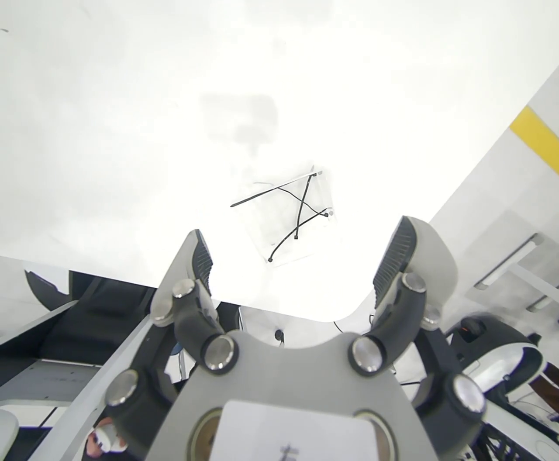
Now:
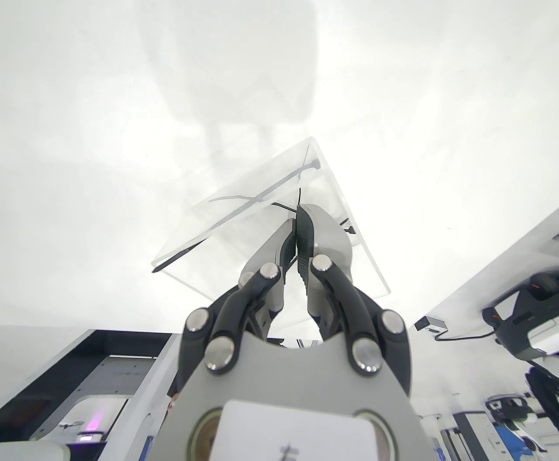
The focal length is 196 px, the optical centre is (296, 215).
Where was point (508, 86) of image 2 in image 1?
[396, 156]
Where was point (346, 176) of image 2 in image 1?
[327, 183]
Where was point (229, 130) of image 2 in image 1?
[276, 149]
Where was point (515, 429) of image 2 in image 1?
out of view
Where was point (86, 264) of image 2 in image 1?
[150, 214]
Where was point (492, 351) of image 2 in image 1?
hidden
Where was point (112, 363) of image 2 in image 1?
[44, 368]
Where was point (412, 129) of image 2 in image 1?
[359, 166]
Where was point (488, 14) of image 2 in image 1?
[386, 129]
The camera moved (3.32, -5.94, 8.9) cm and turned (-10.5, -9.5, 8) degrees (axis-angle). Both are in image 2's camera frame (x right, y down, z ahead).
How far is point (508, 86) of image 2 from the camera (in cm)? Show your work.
Match in image 1: (396, 156)
Lens distortion: small
Without the rotation = (396, 156) rotated by (10.5, 9.5, -8) degrees = (439, 85)
Shift in x = 439 - 508 = -69 px
Pixels from centre = 439 - 296 = 143 px
Depth = (focal length × move right - pixels from centre × move ahead) / shift = (196 × 3.32 - 143 × 8.9) / (-69) = (650.72 - 1272.7) / (-69) = -621.98 / (-69) = 9.0 cm
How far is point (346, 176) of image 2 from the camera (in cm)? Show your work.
Match in image 1: (327, 183)
Lens distortion: small
Without the rotation = (327, 183) rotated by (10.5, 9.5, -8) degrees = (356, 136)
Shift in y = 136 - 176 = -40 px
Pixels from centre = 136 - 215 = -79 px
Depth = (focal length × move down - pixels from centre × move ahead) / shift = (196 × (-5.94) - (-79) × 8.9) / (-40) = (-1164.24 - (-703.1)) / (-40) = -461.14 / (-40) = 11.5 cm
